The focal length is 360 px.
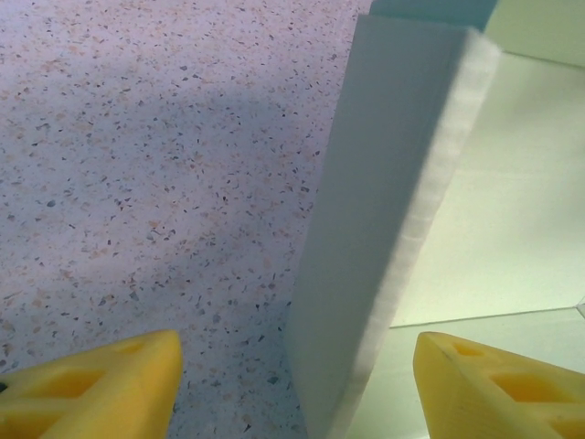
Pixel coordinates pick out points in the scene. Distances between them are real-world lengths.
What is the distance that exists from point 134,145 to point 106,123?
0.064 feet

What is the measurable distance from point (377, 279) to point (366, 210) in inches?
0.52

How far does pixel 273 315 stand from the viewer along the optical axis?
0.161 metres

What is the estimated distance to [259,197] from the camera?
0.616 feet

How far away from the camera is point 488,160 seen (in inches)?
4.29

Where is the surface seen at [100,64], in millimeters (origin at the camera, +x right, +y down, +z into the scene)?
(-109, -87, 199)

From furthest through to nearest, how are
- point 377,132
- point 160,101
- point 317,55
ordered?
point 317,55 > point 160,101 > point 377,132

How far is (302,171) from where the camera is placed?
7.99 inches

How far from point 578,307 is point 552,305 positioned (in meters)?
0.019

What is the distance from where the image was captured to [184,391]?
138 millimetres

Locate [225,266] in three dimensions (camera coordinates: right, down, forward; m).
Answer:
(-0.031, 0.022, 0.166)

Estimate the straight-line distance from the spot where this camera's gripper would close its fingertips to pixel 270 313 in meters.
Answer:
0.070

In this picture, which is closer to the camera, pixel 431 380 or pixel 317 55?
pixel 431 380

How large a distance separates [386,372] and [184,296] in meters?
0.088

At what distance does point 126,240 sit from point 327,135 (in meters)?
0.130

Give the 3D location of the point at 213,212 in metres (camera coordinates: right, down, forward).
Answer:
(-0.039, -0.003, 0.177)

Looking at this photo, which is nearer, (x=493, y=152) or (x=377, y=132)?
(x=377, y=132)

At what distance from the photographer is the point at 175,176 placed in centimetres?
18.0

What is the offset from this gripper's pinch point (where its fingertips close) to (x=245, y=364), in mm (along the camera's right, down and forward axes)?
(-21, 27, 56)

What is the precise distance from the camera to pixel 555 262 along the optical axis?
0.146 meters

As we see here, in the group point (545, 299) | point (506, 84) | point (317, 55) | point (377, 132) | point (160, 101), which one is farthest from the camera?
point (317, 55)

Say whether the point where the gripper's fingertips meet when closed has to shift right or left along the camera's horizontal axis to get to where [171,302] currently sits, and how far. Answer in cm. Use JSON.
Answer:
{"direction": "left", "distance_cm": 5.3}

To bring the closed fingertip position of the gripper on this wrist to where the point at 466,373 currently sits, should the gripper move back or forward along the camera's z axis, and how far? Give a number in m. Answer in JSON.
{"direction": "back", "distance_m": 0.026}

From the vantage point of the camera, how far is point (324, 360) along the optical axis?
0.090 meters

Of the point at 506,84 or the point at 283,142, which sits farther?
the point at 283,142

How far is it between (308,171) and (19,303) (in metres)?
0.146

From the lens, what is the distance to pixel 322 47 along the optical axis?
26.0cm
